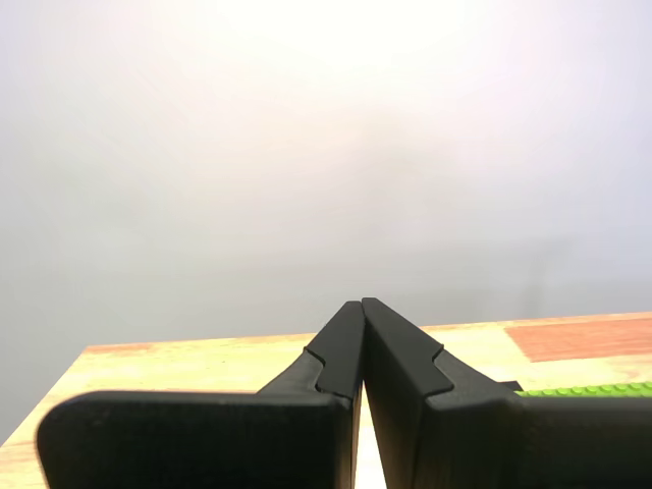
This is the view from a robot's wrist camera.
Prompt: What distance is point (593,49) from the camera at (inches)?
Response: about 36.7 inches

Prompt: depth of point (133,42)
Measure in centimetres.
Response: about 88.0 centimetres

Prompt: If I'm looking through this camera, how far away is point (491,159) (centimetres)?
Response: about 99.9 centimetres

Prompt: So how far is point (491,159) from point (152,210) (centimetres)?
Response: about 85.6 centimetres

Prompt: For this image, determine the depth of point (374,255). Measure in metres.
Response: about 1.059 metres

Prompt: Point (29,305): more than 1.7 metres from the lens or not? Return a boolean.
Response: false

